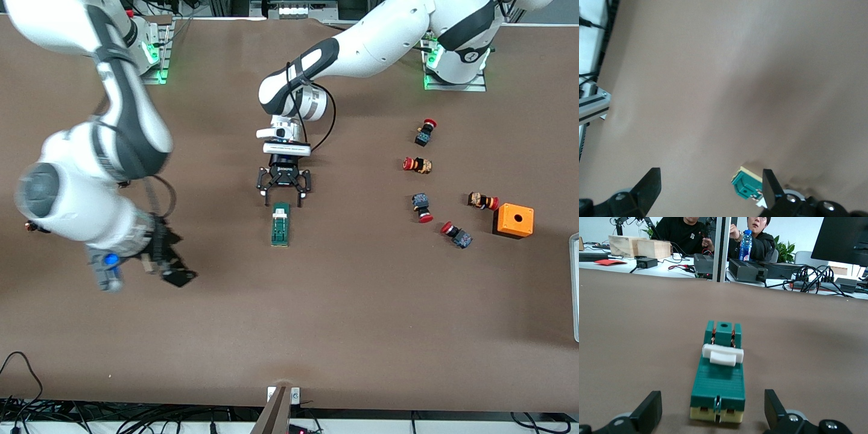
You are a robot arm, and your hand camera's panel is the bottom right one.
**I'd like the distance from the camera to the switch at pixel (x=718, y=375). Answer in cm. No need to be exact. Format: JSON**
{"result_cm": 15}

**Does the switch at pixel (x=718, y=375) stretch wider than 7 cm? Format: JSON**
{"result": false}

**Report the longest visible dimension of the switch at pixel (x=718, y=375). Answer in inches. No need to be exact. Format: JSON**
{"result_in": 4}

